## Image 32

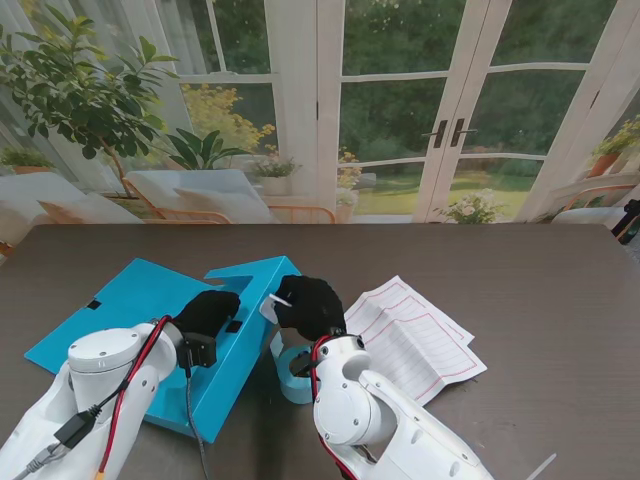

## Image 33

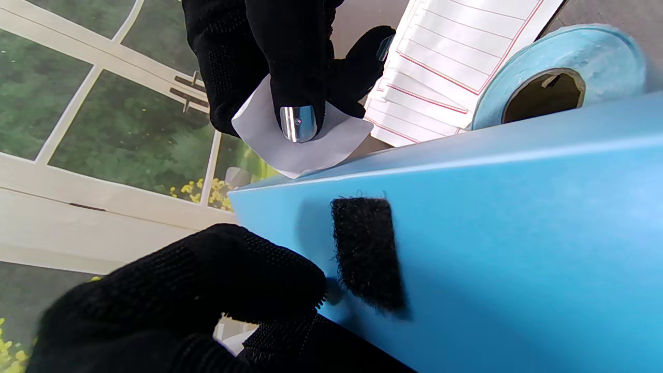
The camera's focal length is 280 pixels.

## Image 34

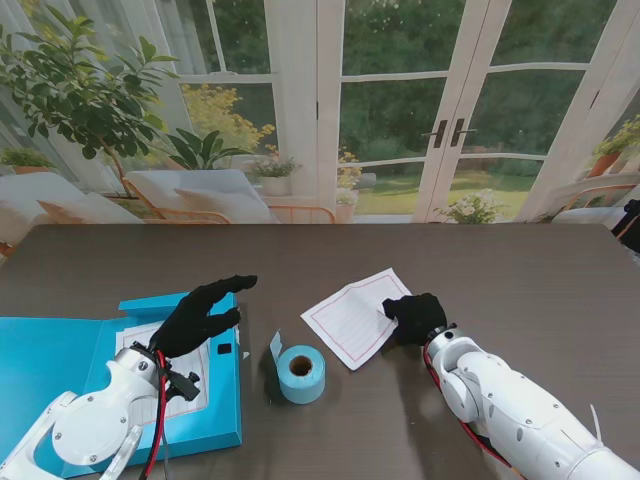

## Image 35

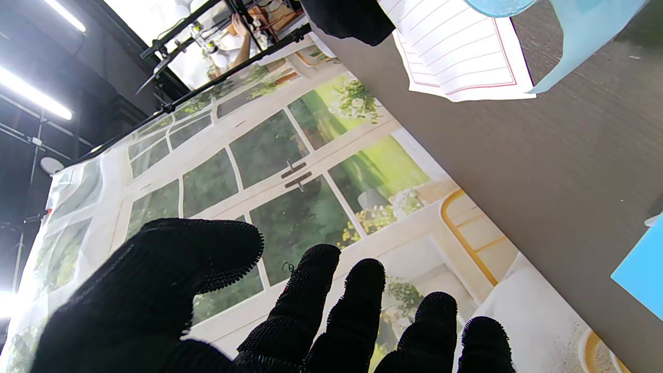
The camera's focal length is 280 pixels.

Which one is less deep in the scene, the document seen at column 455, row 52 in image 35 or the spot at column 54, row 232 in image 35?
I'd say the document seen at column 455, row 52 in image 35.

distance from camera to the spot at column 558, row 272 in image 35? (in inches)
Close to 15.6 in.

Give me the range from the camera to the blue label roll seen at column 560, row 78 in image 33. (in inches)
Depth: 5.9 in.

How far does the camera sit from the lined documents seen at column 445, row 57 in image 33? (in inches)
The depth is 11.4 in.

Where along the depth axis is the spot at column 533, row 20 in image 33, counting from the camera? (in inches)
It's about 8.5 in away.

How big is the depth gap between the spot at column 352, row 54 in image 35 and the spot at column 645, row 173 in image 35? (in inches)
Roughly 20.8 in.

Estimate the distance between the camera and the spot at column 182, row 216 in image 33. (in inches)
Looks like 17.8 in.

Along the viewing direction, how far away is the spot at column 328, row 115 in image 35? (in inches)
The depth is 30.3 in.

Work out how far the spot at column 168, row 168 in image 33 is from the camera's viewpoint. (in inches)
It's 18.5 in away.

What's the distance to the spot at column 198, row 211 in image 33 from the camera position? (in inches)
Maybe 18.5 in.

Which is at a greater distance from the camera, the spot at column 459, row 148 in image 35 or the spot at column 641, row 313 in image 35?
The spot at column 459, row 148 in image 35, I'd say.

